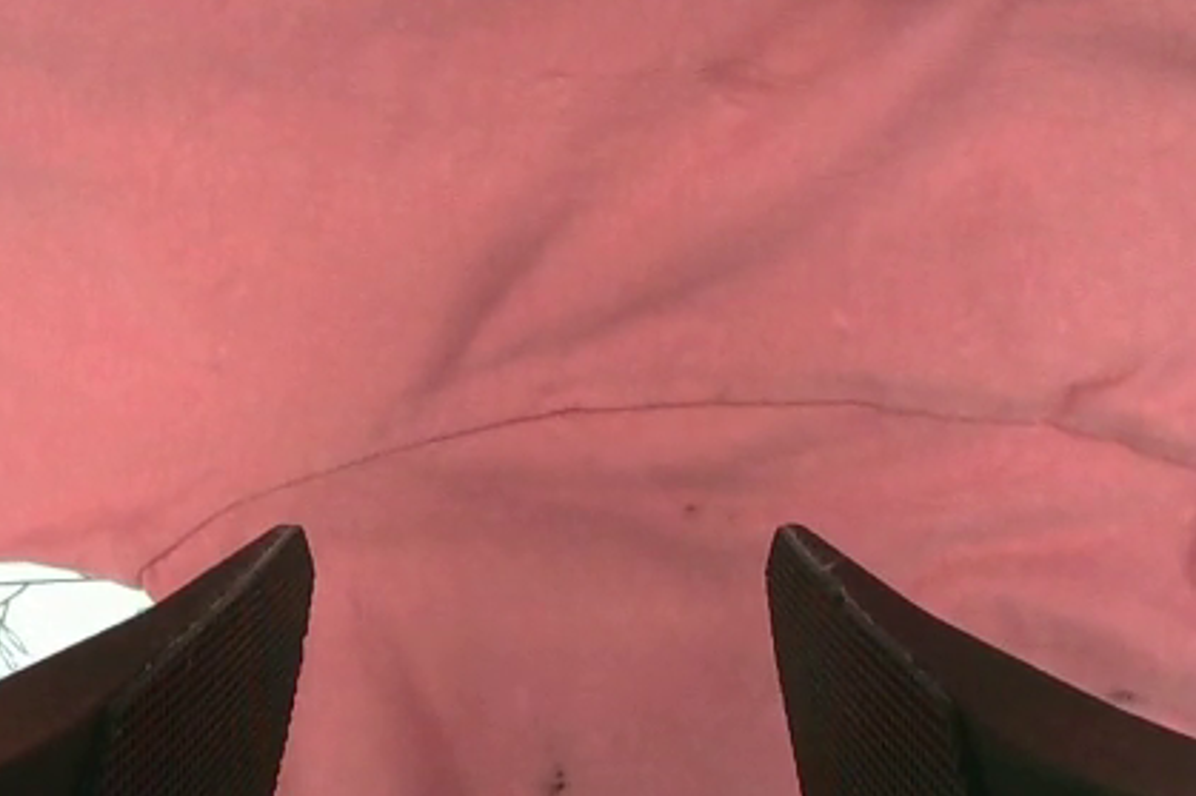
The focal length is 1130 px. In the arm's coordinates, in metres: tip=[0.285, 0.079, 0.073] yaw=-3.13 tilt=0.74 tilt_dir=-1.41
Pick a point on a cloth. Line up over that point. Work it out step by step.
Cloth: at (535, 155)
Spot straight below the gripper: (587, 464)
Error right in the image ≈ -0.009 m
Error up in the image ≈ 0.057 m
Image right, in the arm's axes = (cos(yaw), sin(yaw)) = (cos(-3.13), sin(-3.13)) = (-1.000, -0.012)
Image up, in the arm's axes = (-sin(yaw), cos(yaw)) = (0.012, -1.000)
Move = error right × image right + error up × image up = -0.009 × (-1.000, -0.012) + 0.057 × (0.012, -1.000) = (0.010, -0.057) m
Target = tip + move = (0.285, 0.079) + (0.010, -0.057) = (0.295, 0.022) m
Length of the move = √(0.010² + (-0.057)²) = 0.058 m
Already lined up (within 0.02 m)? 0.058 ≥ 0.02, so no
